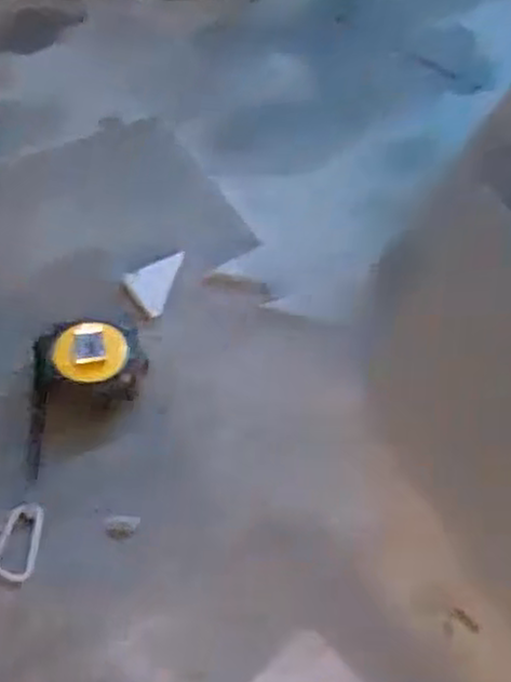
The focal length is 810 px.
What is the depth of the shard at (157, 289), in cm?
68.8
